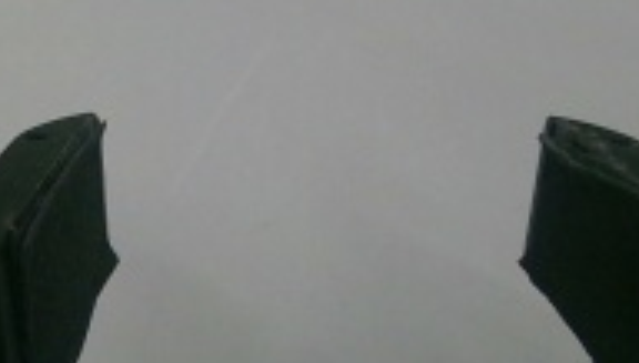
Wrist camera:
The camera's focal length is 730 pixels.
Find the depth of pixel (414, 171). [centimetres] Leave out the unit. 19.8
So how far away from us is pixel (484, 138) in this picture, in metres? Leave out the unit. 0.208
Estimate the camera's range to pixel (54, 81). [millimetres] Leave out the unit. 218
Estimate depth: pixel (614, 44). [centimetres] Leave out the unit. 23.8
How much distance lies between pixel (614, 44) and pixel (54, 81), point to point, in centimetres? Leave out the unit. 17.8
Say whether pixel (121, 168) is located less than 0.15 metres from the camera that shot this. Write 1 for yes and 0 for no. 0
